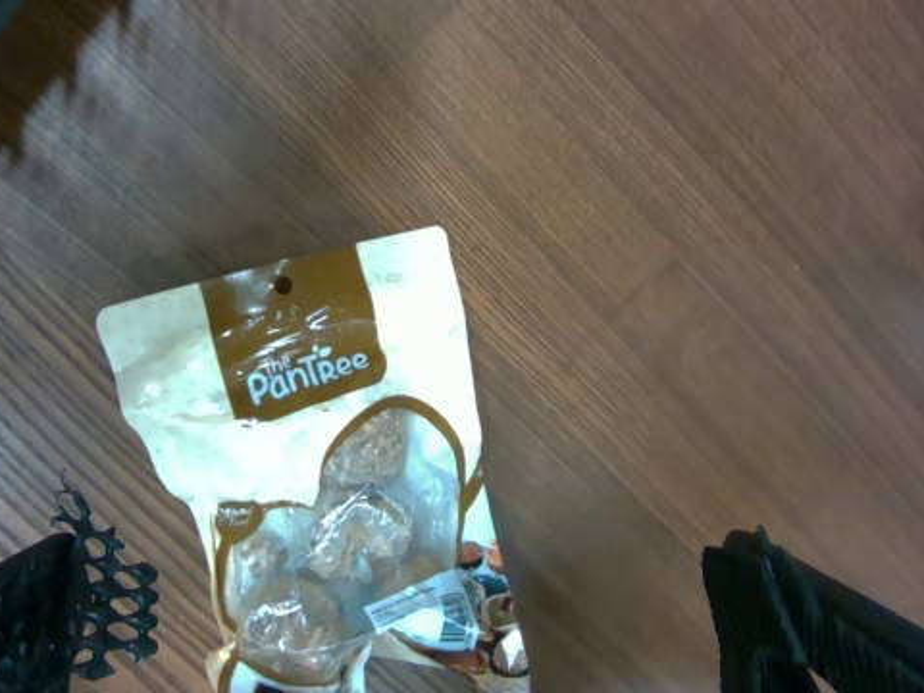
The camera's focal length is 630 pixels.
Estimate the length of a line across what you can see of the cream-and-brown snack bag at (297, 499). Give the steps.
Actual size ≈ 13.4 cm
Opposite edges: (197, 522), (479, 458)
Size in the image = √((479 - 197)² + (522 - 458)²) = 289 px
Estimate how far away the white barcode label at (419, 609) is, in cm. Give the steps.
Actual size ≈ 2.8 cm
Opposite edges: (410, 587), (435, 648)
Size in the image = √((435 - 410)² + (648 - 587)²) = 66 px
Depth = focal length × actual size / size in the image = 630 × 2.8 / 66 = 26.7 cm
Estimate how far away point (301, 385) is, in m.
0.264
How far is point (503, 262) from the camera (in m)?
0.304
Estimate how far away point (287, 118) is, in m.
0.278
